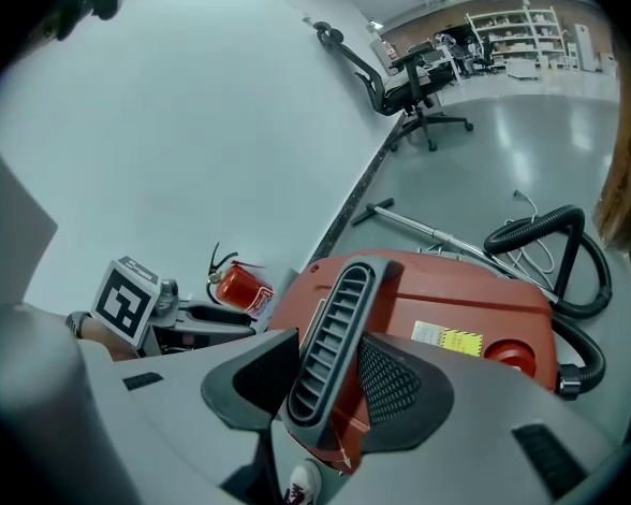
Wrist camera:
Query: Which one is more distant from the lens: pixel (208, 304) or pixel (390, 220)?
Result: pixel (390, 220)
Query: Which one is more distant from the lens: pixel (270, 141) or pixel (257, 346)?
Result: pixel (270, 141)
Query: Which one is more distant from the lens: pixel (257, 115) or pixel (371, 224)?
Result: pixel (371, 224)
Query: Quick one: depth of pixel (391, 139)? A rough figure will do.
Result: 120 centimeters
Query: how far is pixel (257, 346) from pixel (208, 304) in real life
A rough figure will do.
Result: 19 centimeters
